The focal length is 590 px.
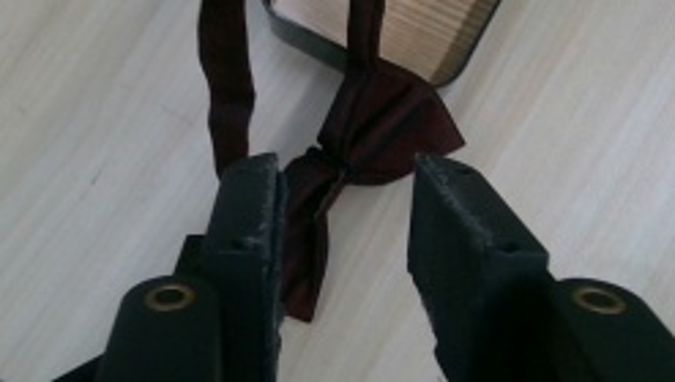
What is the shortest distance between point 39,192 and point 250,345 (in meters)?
0.237

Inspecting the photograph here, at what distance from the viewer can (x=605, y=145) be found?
0.281m

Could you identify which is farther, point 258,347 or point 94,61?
point 94,61

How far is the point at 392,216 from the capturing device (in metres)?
0.275

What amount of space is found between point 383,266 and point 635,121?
0.442ft

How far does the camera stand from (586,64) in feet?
0.938

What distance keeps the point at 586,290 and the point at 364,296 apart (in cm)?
19.9

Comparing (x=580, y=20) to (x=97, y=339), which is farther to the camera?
(x=580, y=20)

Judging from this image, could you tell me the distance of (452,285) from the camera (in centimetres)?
8.6

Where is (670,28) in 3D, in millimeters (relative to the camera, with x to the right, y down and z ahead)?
(158, -78, 289)

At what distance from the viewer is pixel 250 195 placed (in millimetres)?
89

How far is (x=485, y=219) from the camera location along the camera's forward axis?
0.082 meters

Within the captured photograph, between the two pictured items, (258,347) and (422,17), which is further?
(422,17)

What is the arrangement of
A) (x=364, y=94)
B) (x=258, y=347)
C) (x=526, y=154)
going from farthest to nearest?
(x=526, y=154) → (x=364, y=94) → (x=258, y=347)

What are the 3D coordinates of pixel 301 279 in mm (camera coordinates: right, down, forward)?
(-16, 39, 261)

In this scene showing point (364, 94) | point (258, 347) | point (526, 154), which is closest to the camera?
point (258, 347)

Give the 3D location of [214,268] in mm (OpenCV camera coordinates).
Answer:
(-16, 10, 74)

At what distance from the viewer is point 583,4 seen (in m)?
0.290

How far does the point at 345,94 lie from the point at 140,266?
12.3cm

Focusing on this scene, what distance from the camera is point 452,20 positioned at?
0.923 feet

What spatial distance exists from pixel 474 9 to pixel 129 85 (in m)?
0.170

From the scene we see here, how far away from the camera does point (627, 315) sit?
70mm

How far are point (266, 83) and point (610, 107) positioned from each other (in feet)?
0.531
